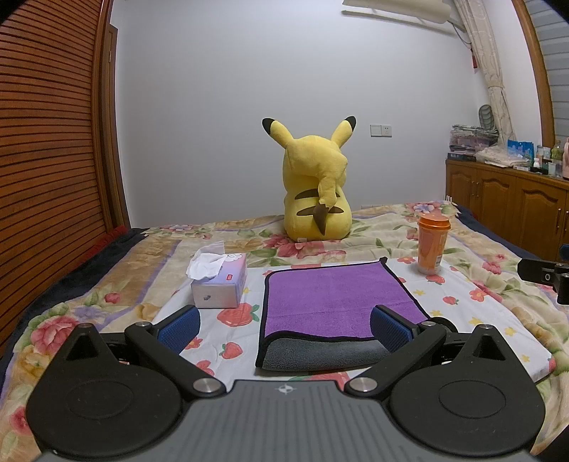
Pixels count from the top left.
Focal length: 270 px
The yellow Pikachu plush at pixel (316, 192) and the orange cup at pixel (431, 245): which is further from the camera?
the yellow Pikachu plush
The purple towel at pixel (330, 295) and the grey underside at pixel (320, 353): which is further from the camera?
the purple towel
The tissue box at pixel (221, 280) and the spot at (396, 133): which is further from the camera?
the spot at (396, 133)
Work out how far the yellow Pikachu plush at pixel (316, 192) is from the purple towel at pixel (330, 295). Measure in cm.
about 42.9 cm
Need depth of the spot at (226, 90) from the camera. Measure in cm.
about 157.7 cm
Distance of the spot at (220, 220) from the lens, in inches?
about 74.6 in
